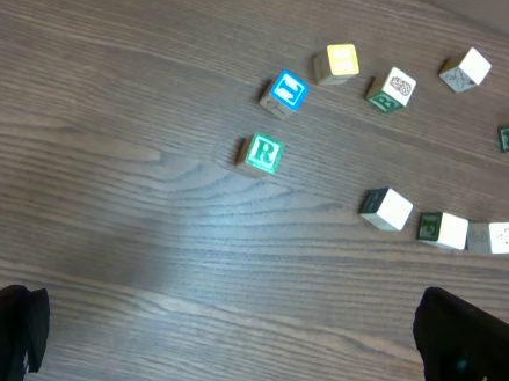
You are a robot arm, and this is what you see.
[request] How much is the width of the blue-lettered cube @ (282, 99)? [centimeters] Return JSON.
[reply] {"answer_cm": 3.2}
